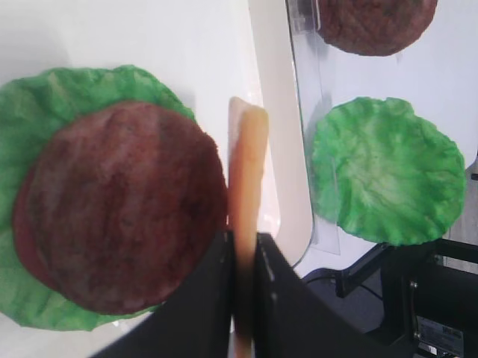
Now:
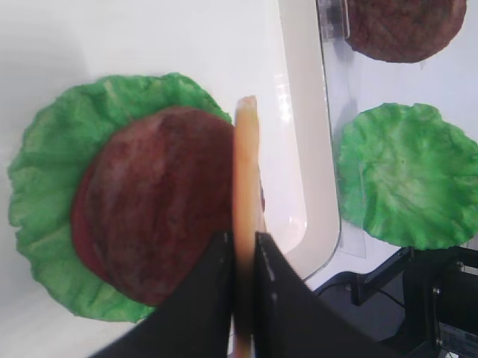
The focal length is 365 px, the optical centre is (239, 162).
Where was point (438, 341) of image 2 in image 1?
[416, 334]
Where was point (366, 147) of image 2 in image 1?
[340, 142]
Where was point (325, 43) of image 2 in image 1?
[296, 36]
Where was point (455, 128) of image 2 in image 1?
[427, 123]
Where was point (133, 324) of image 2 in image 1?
[92, 331]
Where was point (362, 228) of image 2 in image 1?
[337, 224]
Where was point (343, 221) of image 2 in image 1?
[318, 217]
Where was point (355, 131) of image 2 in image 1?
[329, 126]
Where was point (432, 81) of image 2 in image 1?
[408, 75]
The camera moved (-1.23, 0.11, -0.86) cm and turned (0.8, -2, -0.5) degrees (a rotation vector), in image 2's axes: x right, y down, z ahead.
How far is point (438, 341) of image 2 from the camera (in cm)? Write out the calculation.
In image 1: (416, 334)
Lens distortion: small
Without the rotation = (416, 334) rotated by (-0.8, 2, 0.5) degrees = (432, 345)
Disparity in x = 432 - 438 = -6 px, too small to triangulate
Depth ≈ 44.0 cm
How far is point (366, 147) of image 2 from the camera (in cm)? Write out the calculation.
In image 1: (340, 142)
Lens distortion: small
Without the rotation = (340, 142) rotated by (-0.8, 2, 0.5) degrees = (354, 148)
Disparity in x = 354 - 366 = -12 px
Pixels from centre = 354 - 239 = 115 px
Depth = (focal length × move right - pixels from centre × move ahead) / disparity = (365 × (-1.23) - 115 × (-0.86)) / (-12) = (-448.95 - (-98.9)) / (-12) = -350.05 / (-12) = 29.2 cm
